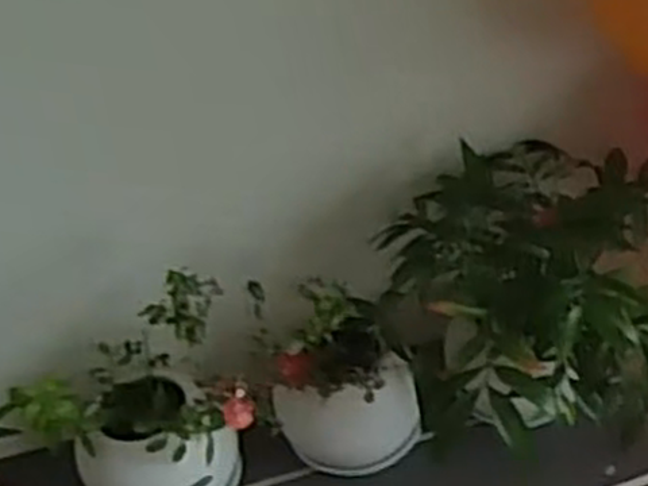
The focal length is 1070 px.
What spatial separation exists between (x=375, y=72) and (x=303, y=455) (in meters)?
0.539

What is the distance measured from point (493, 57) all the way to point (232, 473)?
26.72 inches

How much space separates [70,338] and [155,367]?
12.5 centimetres

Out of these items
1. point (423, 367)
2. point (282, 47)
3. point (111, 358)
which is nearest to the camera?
point (423, 367)

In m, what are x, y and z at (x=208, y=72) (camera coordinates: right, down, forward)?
(-0.140, -0.216, 1.438)

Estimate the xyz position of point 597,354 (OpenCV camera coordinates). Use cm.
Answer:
(30.8, 12.5, 116.9)

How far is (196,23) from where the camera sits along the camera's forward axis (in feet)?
4.710

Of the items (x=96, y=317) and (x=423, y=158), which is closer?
(x=96, y=317)

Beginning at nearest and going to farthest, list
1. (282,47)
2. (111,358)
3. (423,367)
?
1. (423,367)
2. (111,358)
3. (282,47)

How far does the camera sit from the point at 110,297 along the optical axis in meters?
1.374

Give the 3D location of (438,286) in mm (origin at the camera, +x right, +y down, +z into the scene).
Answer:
(132, 50, 1225)

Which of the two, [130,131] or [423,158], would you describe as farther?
[423,158]

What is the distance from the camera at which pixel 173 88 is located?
4.642ft

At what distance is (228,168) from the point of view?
56.90 inches

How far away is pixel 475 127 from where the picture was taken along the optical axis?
1536 millimetres

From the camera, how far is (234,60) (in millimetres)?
1451

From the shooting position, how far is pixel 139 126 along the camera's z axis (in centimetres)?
138.2

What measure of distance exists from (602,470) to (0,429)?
73.1 cm

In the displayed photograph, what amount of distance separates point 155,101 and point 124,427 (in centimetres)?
40.9

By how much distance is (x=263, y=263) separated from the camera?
1.459 metres

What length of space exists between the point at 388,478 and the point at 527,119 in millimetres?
553

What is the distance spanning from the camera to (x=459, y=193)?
1.254 metres

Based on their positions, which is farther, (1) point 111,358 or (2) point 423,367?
(1) point 111,358
